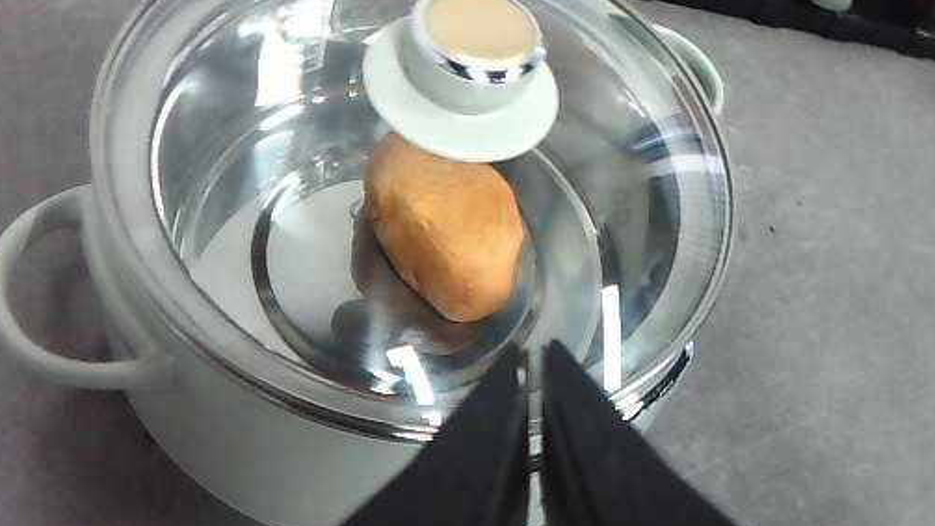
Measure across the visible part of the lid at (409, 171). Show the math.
Actual span ~ 24.0 cm
Endpoints: (105, 221), (714, 123)
Apparent span = sqrt((714 - 105)**2 + (221 - 123)**2) = 617 px
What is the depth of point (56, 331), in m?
0.38
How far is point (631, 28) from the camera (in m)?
0.40
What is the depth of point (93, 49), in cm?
47.9
